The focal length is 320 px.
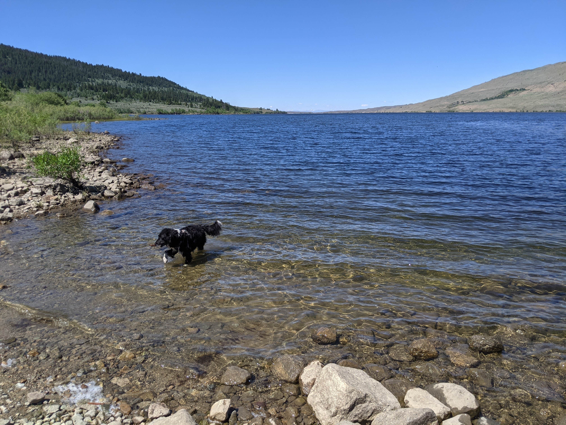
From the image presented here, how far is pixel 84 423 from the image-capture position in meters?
3.59

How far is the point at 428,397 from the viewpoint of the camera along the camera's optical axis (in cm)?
394

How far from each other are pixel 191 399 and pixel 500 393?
410 centimetres

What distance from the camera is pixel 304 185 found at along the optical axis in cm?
1727

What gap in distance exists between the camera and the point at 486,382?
14.8 feet

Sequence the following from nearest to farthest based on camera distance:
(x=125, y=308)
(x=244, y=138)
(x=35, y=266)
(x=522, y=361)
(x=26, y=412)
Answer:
1. (x=26, y=412)
2. (x=522, y=361)
3. (x=125, y=308)
4. (x=35, y=266)
5. (x=244, y=138)

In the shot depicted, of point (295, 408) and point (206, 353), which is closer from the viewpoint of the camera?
point (295, 408)

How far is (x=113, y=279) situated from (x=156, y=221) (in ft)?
14.1

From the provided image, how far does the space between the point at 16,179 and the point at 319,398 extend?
1865cm

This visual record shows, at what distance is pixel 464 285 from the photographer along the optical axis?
731 cm

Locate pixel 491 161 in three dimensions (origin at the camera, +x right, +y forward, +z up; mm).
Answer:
(15806, 24344, 3833)

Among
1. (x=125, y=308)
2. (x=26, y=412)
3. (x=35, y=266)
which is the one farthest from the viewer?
(x=35, y=266)

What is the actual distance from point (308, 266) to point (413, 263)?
2739 mm

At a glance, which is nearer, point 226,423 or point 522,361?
point 226,423

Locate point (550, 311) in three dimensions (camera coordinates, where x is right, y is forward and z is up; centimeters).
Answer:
(520, 626, -193)

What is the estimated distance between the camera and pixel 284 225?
11266 millimetres

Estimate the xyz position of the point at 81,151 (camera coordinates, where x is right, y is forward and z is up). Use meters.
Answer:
(-16.67, 26.59, 5.04)

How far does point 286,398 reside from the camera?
13.7 ft

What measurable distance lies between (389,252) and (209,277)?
4964 millimetres

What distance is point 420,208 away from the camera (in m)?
13.1

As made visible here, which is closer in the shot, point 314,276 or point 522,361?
point 522,361

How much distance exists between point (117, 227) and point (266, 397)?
8.68 metres

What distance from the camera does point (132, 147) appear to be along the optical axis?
111 ft
